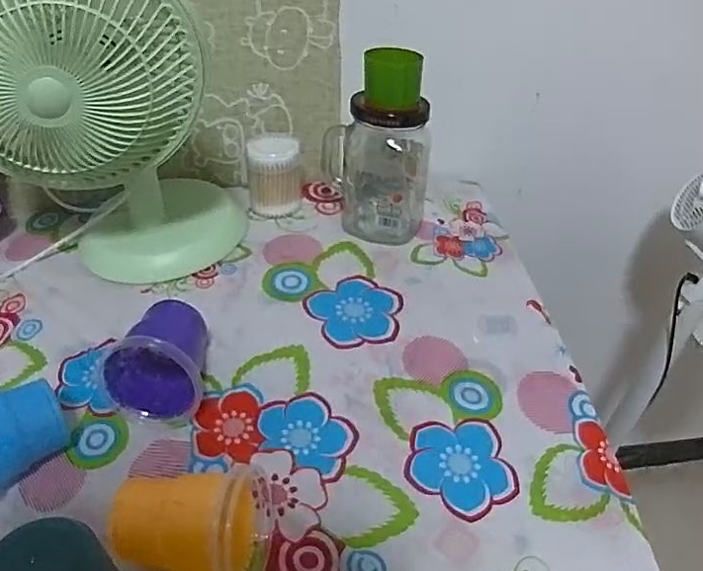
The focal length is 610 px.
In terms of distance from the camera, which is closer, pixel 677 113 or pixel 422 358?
pixel 422 358

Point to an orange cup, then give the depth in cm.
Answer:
(187,527), 29.6 cm

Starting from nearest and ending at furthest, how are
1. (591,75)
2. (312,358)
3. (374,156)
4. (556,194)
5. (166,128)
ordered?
1. (166,128)
2. (312,358)
3. (374,156)
4. (591,75)
5. (556,194)

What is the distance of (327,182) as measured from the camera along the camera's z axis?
0.714 meters

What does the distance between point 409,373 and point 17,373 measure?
0.333 metres

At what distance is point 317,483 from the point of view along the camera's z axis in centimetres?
39.4

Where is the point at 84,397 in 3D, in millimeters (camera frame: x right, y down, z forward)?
(-212, 83, 446)

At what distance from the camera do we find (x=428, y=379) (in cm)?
47.4

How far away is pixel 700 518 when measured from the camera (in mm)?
1185

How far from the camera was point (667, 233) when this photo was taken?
0.845 m

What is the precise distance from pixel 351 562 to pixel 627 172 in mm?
662

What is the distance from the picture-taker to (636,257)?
2.840 ft

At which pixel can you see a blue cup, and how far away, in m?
(9, 433), 0.352 m

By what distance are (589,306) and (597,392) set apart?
0.222 metres

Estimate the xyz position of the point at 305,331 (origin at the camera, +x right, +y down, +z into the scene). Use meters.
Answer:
(-0.039, 0.039, 0.511)

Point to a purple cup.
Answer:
[157,359]

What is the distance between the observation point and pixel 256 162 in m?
0.615

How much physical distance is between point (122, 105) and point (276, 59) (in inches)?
10.08

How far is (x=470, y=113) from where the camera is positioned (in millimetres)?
701

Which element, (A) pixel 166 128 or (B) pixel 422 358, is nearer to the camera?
(A) pixel 166 128
